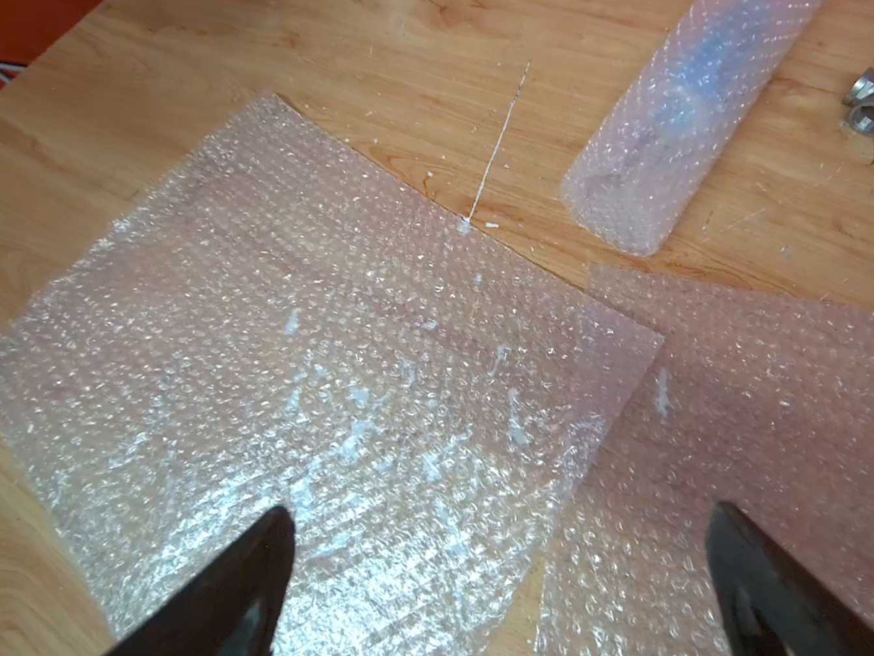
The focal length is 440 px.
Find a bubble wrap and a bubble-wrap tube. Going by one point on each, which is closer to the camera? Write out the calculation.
Bubble wrap: pixel (292, 346), depth ≈ 30.4 cm
Bubble-wrap tube: pixel (639, 169), depth ≈ 26.3 cm
Compare the depths: 26.3 < 30.4
Closer to the camera: bubble-wrap tube
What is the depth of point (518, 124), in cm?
37.4
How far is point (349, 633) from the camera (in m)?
0.229
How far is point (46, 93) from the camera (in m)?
0.459
